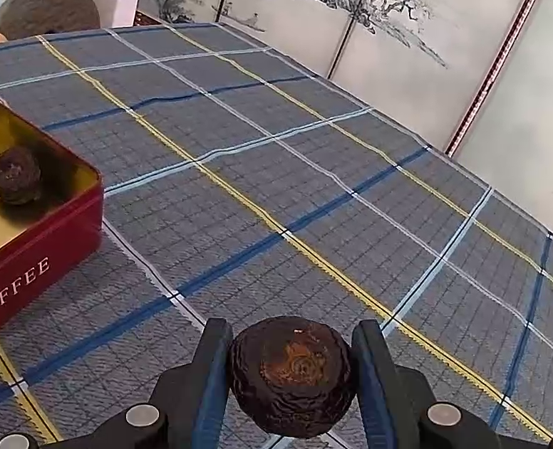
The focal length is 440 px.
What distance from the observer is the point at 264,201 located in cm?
36.1

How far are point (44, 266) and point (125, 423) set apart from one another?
6.85 inches

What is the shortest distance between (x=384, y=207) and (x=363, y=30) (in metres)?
0.854

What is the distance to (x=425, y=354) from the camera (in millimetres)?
284

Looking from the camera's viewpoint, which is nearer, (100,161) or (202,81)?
(100,161)

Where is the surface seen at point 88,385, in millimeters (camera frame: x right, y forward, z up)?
(-96, 198, -82)

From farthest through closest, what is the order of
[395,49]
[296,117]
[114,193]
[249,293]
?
[395,49]
[296,117]
[114,193]
[249,293]

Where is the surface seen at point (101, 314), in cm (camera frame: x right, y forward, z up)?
(-10.0, 23.3, -5.1)

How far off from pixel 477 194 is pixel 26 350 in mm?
510

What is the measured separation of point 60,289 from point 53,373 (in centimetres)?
5.7

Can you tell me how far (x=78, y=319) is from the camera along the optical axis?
8.82 inches

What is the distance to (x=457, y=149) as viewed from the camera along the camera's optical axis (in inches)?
34.54

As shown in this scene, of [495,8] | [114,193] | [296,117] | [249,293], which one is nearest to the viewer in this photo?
[249,293]

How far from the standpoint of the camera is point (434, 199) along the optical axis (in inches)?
18.22

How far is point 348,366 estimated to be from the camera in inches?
4.21

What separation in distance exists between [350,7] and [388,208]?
918 mm

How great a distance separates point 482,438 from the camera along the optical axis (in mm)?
68

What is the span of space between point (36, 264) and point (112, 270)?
0.181ft

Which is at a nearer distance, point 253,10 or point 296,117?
point 296,117

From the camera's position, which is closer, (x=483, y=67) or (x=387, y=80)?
(x=483, y=67)

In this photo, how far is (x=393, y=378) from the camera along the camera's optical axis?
9.1 centimetres

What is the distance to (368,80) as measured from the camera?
1096mm

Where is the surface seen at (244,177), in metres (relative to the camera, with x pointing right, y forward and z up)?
(-0.028, 0.379, 0.041)
